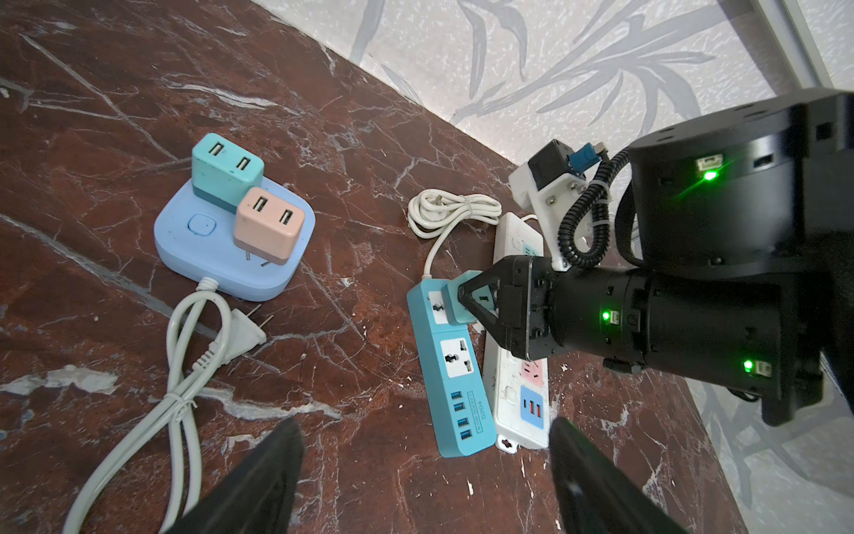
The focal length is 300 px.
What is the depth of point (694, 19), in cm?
47.0
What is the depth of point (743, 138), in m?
0.109
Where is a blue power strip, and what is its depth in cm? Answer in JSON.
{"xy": [450, 370], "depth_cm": 29.0}
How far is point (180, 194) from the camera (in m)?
0.229
